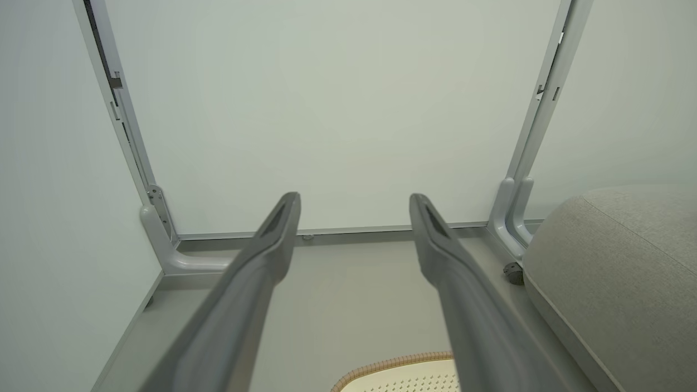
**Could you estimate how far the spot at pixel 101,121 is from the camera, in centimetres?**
44.0 centimetres

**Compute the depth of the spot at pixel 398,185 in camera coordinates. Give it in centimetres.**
76.0 centimetres

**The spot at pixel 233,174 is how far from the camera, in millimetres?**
680 millimetres

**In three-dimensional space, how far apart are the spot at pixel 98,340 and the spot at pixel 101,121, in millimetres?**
370 millimetres

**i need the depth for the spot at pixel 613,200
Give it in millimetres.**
500 millimetres

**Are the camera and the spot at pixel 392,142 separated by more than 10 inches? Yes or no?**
yes

